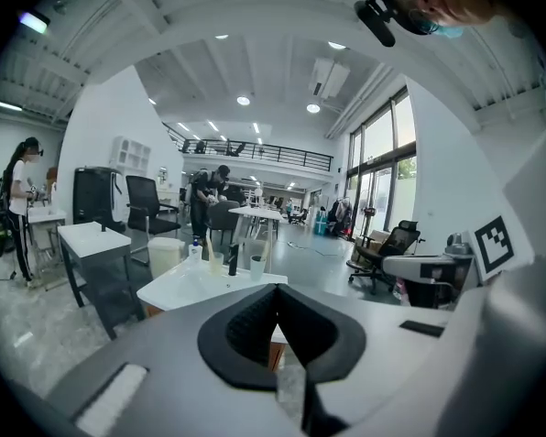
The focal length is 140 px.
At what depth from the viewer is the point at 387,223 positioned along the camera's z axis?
273.3 centimetres

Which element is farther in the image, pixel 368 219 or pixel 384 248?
pixel 368 219

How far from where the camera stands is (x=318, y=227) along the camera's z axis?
477.6 cm

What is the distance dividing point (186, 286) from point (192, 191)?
1.85 meters

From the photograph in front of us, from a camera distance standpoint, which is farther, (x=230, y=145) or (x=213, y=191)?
(x=230, y=145)

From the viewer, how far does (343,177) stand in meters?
4.91

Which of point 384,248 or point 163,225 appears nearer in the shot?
point 163,225

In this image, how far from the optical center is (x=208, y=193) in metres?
2.02

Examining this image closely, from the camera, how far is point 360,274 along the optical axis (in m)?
1.65

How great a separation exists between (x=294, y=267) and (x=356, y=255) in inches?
61.70

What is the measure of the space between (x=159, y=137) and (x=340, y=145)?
6.54m

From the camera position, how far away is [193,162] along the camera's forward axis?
583.8 centimetres

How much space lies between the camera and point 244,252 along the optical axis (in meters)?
2.23

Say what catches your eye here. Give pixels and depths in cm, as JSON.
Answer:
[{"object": "cup", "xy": [256, 266], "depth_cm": 67.6}]

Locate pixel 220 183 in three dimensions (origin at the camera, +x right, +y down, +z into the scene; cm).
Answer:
(-82.9, -54.8, 206.2)

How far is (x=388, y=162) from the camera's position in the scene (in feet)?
9.11

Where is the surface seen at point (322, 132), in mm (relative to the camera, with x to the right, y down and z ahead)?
(2344, -4037, 5651)

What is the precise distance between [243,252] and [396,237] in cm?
247.3
